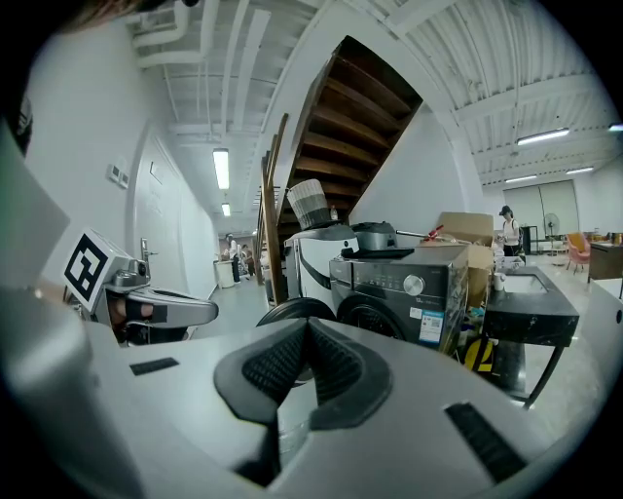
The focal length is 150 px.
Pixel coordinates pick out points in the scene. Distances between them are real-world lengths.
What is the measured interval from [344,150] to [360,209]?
97.1cm

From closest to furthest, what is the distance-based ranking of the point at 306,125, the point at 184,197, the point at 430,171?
the point at 306,125
the point at 430,171
the point at 184,197

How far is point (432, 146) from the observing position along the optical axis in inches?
46.98

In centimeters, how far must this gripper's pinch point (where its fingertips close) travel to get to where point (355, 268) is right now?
56.9

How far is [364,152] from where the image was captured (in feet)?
5.281

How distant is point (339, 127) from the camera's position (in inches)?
47.63

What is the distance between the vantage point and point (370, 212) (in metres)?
2.068

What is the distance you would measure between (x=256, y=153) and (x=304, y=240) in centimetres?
173.8

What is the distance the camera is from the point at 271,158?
5.542ft

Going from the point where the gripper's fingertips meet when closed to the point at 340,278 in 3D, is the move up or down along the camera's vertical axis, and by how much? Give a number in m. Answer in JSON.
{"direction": "down", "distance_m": 0.103}

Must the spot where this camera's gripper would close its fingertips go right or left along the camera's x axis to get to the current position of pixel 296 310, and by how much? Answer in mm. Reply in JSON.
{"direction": "left", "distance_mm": 69}

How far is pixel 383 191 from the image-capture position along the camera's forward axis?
1832 mm

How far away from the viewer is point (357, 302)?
64.8 cm

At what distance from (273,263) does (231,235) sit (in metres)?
3.005

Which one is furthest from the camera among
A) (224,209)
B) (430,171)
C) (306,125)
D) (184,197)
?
(224,209)

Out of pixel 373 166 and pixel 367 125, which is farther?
pixel 373 166

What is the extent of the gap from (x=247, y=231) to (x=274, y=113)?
3771 millimetres

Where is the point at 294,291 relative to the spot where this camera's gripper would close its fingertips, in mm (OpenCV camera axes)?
(-174, 373, 1280)

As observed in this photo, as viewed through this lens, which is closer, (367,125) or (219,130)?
(219,130)

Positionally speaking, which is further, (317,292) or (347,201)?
(347,201)

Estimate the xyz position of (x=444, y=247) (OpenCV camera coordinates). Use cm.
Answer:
(74.4, -0.6, 67.0)

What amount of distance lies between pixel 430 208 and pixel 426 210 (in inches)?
2.01

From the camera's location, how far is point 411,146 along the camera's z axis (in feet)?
4.523

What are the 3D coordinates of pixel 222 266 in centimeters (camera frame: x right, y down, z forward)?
(-248.2, 50.7, 363.3)

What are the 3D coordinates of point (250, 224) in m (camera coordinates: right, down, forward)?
(-2.023, -0.759, 4.512)

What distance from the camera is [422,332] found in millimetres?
374

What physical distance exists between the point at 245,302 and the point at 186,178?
2316 mm
